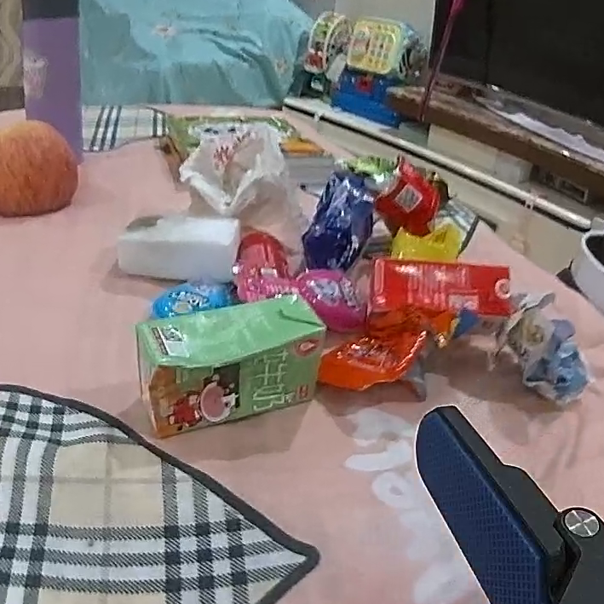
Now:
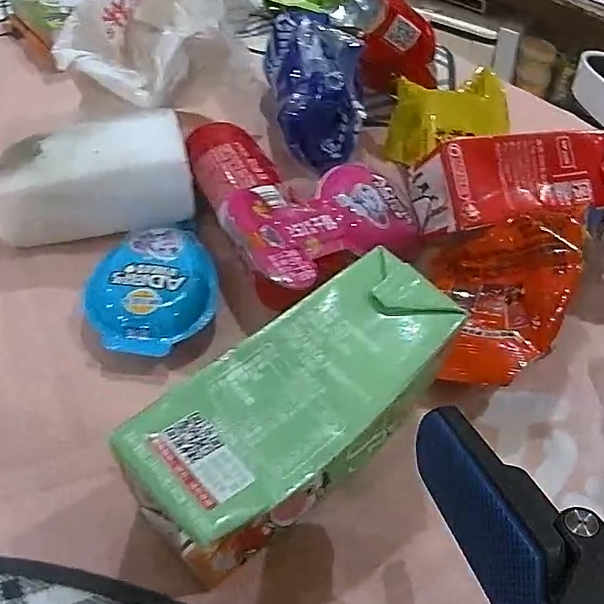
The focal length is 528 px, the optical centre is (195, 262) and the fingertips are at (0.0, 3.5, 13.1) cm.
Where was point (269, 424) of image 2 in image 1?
[205, 342]
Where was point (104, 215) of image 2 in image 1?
[179, 266]
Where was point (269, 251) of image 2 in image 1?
[248, 291]
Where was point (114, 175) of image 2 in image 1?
[190, 245]
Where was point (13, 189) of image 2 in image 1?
[131, 239]
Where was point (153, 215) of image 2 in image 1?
[207, 274]
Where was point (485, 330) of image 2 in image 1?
[365, 365]
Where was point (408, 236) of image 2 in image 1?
[352, 317]
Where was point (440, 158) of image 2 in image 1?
[372, 268]
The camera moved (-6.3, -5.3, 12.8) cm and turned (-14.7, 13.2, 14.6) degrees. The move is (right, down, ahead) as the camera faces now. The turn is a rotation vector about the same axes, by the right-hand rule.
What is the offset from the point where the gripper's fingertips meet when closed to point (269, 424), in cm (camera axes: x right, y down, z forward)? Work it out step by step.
Match in image 1: (205, 342)
Lens distortion: small
Corrected for the turn = (205, 342) rotated by (14.7, -13.2, -14.6) degrees = (86, 217)
Parallax in y = 217 - 424 = -207 px
Pixels from centre = 217 - 262 = -45 px
Depth = (focal length * move down - pixels from centre * move ahead) / parallax = (528 * (-5.3) - (-45) * 12.8) / (-207) = (-2798.4 - (-576)) / (-207) = -2222.4 / (-207) = 10.7 cm
Right of the camera ~ 1.6 cm
Down from the camera ~ 3.4 cm
From the fingertips = (right, down, depth) - fingertips = (1.6, 3.4, 10.7) - (0.0, 3.5, 13.1) = (1.6, -0.1, -2.4) cm
Between the fingers? yes
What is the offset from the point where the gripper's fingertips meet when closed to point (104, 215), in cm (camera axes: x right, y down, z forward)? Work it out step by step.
Match in image 1: (179, 266)
Lens distortion: small
Corrected for the turn = (179, 266) rotated by (14.7, -13.2, -14.6) degrees = (36, 147)
Parallax in x = 36 - 104 = -68 px
Pixels from centre = 36 - 195 = -159 px
Depth = (focal length * move right - pixels from centre * move ahead) / parallax = (528 * (-6.3) - (-159) * 12.8) / (-68) = (-3326.4 - (-2035.2)) / (-68) = -1291.2 / (-68) = 19.0 cm
Right of the camera = (x - centre x) * depth / focal length = (104 - 195) * 19.0 / 528 = -3.3 cm
Down from the camera = (y - centre y) * depth / focal length = (215 - 262) * 19.0 / 528 = -1.7 cm
From the fingertips = (right, down, depth) - fingertips = (-3.3, -1.7, 19.0) - (0.0, 3.5, 13.1) = (-3.3, -5.2, 5.9) cm
Between the fingers? no
